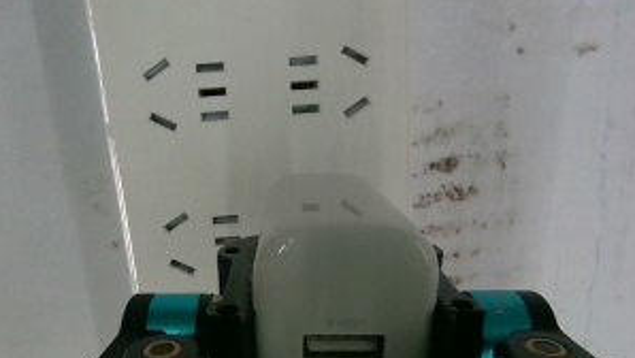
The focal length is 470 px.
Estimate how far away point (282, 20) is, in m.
0.12
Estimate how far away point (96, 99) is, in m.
0.15
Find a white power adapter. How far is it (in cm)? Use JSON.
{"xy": [344, 273], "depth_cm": 7.4}
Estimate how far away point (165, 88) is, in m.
0.12
